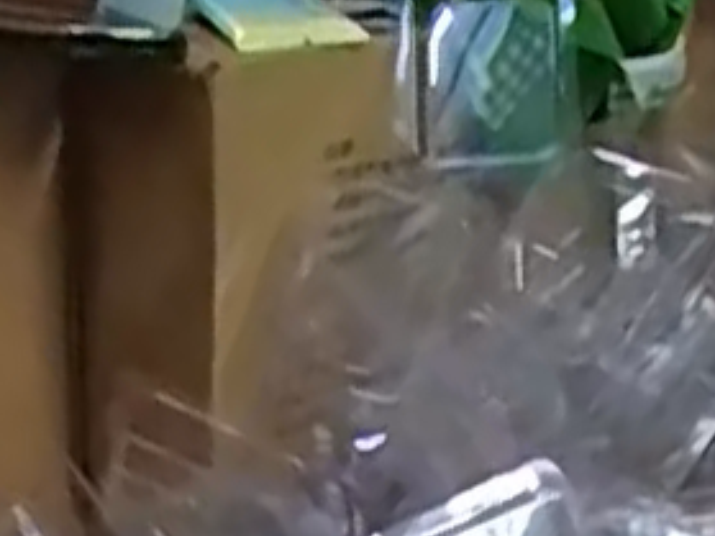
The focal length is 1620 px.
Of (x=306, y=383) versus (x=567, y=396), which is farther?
(x=306, y=383)

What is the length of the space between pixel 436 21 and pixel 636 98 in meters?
0.091

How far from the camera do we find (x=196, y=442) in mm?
621

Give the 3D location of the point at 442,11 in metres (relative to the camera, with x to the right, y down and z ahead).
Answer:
(0.036, -0.108, 0.685)

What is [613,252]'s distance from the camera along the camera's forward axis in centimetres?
63.1

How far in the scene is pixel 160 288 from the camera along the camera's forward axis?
633mm

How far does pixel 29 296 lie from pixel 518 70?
22.3 centimetres

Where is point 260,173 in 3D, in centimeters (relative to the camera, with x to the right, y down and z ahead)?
(-3.6, -3.5, 60.5)

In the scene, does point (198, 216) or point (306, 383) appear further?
point (306, 383)

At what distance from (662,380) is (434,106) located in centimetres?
15.3

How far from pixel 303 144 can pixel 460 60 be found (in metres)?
0.097

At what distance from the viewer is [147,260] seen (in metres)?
0.634

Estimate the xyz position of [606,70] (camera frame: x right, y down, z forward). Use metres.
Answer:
(0.105, -0.083, 0.683)

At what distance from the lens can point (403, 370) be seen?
0.622 m

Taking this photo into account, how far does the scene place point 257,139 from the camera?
0.601 m

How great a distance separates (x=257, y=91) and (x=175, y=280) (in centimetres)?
8.1

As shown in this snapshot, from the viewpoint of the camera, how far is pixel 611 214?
62.7 cm

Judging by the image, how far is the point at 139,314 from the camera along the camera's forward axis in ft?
2.118

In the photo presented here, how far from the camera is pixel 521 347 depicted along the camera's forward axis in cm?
61.1

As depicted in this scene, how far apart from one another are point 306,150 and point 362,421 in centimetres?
10.7
